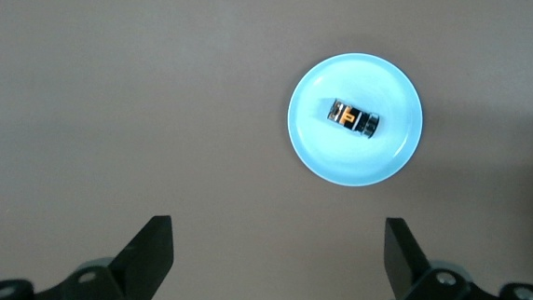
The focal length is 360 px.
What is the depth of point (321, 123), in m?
0.521
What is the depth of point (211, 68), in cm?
53.4
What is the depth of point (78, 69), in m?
0.554
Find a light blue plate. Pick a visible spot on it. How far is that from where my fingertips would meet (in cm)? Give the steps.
Where the fingertips would meet: at (278, 237), depth ≈ 16.4 cm
Light blue plate: at (347, 157), depth ≈ 52.1 cm
Ahead = object depth - fingertip depth = 52.1 - 16.4 = 35.7 cm
Right of the fingertips ≈ 7.6 cm
Down from the fingertips ≈ 2.0 cm
Straight-line distance = √(ahead² + right² + down²) = √(35.7² + 7.6² + 2.0²) = 36.6 cm
